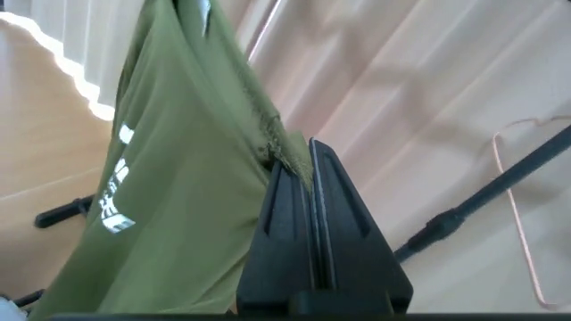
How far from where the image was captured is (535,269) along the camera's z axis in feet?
2.234

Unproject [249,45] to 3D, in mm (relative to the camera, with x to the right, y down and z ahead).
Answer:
(-97, -312, 795)

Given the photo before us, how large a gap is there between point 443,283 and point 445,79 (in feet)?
1.822

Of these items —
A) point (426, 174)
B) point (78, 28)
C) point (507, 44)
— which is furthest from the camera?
point (78, 28)

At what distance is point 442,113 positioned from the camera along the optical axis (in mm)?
621

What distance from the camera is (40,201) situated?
0.863 m

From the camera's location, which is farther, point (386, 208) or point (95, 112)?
point (95, 112)

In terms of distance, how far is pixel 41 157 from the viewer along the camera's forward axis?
955mm

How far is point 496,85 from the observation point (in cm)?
56.3

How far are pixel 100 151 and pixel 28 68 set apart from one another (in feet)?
1.626

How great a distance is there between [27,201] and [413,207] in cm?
109.3

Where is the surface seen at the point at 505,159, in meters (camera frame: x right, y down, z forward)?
(0.466, -0.002, 0.613)

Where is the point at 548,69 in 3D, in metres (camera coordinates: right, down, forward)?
(0.471, -0.163, 0.520)

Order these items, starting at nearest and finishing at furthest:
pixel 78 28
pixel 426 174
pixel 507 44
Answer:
pixel 507 44, pixel 426 174, pixel 78 28

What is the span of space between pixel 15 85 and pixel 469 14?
57.90 inches

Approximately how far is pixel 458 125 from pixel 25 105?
4.555ft

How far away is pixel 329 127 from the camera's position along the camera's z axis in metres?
0.767

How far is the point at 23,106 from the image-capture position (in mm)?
1043

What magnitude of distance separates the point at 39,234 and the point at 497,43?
1.197 m

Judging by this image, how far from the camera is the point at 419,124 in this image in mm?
648

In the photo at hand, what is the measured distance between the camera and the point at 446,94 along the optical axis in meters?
0.607

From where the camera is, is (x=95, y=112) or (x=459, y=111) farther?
(x=95, y=112)

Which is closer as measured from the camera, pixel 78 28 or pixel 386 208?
pixel 386 208
